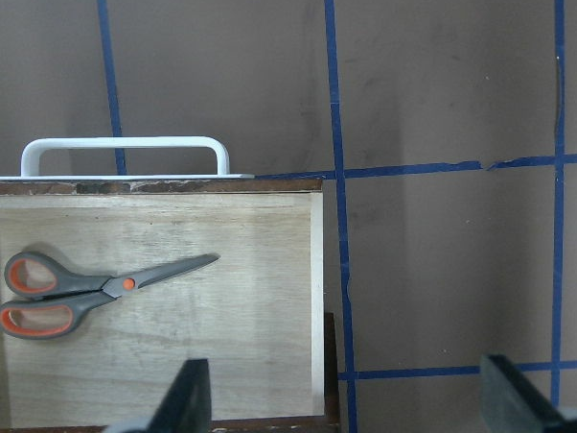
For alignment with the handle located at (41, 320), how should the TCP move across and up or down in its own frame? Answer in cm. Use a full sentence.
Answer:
In the tool frame, pointing the fingers straight at the handle located at (41, 320) calls for a shift of 25.3 cm to the left and 6.9 cm down.
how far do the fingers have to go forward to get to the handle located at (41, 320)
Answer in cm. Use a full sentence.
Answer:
Along the gripper's pointing direction, the handle located at (41, 320) lies ahead of the fingertips by 23.2 cm.
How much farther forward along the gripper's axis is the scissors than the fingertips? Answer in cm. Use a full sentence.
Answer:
Along where the gripper points, the separation between its tips and the scissors is 22.8 cm.
